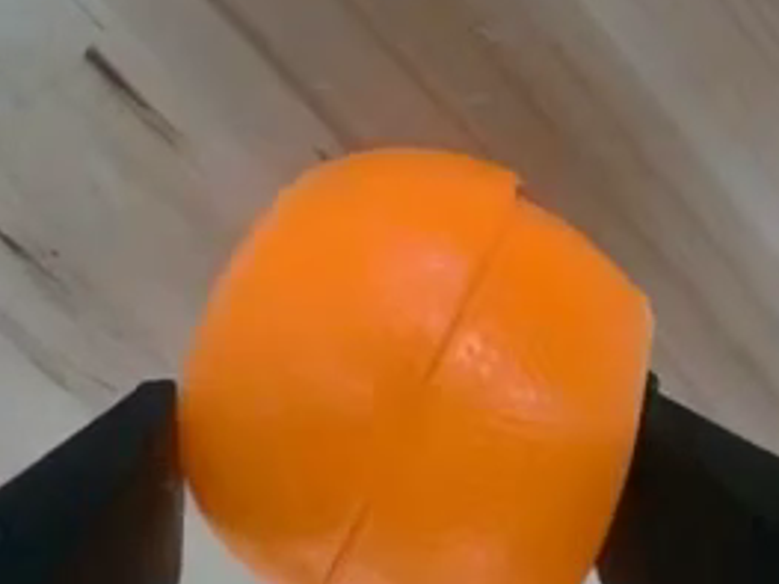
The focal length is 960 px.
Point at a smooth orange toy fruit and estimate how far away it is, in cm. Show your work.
Position in the image: (419, 398)
Endpoints: (197, 330), (627, 473)
Span in pixels = sqrt((627 - 197)^2 + (473 - 330)^2) = 453 px
True span ≈ 4.3 cm
Distance = focal length * true span / span in pixels = 960 * 4.3 / 453 = 9.1 cm
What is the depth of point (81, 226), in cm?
13.0
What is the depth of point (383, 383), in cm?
8.6
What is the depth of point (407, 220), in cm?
9.3
